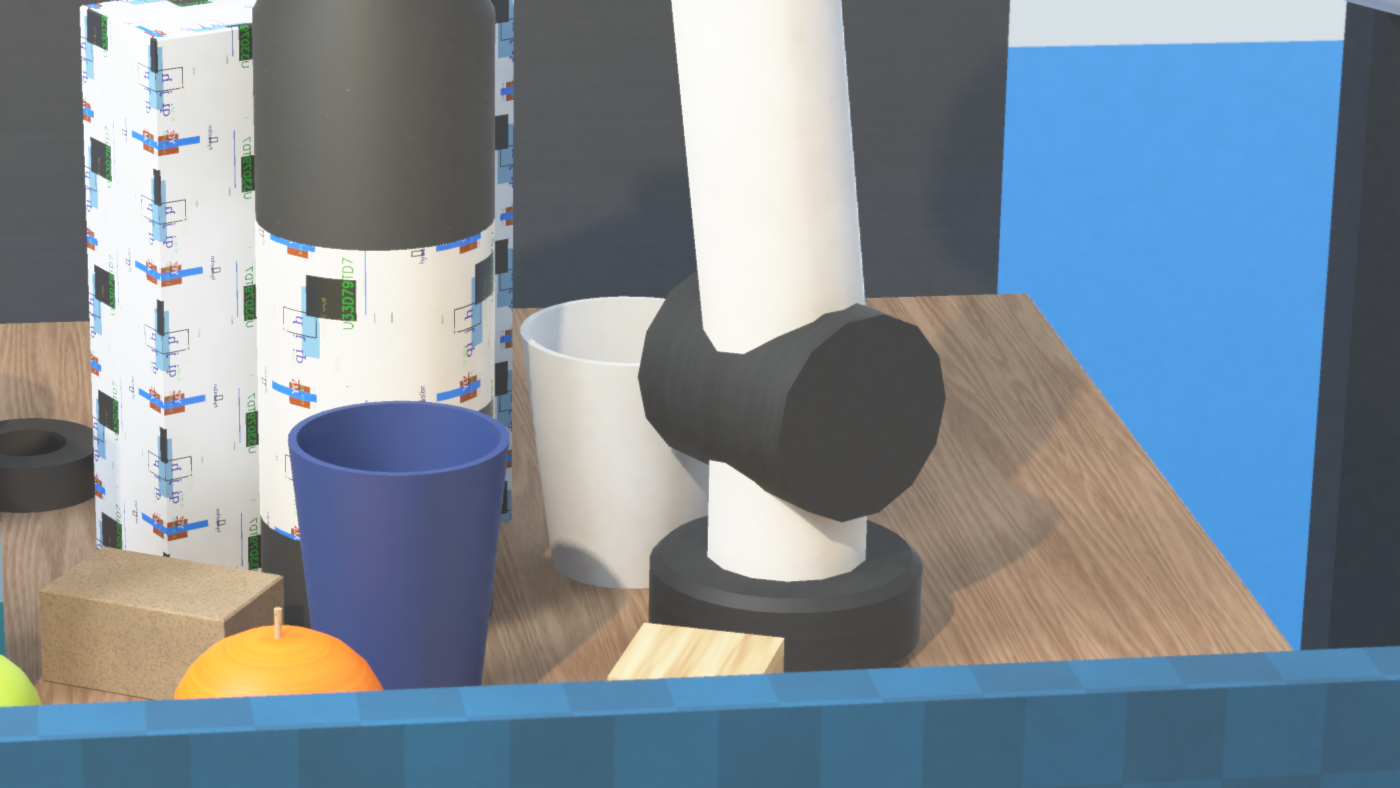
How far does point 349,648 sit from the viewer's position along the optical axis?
1379 mm

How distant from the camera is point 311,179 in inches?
58.35

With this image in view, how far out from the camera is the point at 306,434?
144.5 cm

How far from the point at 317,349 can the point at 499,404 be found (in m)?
0.16

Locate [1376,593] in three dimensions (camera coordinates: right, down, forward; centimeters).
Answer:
(49.8, 14.7, 305.7)

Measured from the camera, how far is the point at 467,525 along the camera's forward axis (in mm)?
1417

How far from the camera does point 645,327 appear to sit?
5.369ft

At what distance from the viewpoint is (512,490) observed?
5.578 ft

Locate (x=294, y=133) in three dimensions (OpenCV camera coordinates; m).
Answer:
(-0.145, -0.093, 1.480)

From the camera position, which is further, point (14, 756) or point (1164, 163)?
point (1164, 163)

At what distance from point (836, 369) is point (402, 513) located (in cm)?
17.3

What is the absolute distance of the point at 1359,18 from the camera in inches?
115.83

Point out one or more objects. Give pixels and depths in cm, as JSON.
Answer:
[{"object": "box", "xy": [145, 619], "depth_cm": 147.9}]

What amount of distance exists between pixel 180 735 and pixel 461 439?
532mm

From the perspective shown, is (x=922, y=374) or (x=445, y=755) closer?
(x=445, y=755)

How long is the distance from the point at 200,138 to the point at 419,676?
0.23m

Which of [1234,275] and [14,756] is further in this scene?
[1234,275]

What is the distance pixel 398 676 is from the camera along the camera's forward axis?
1.43 m
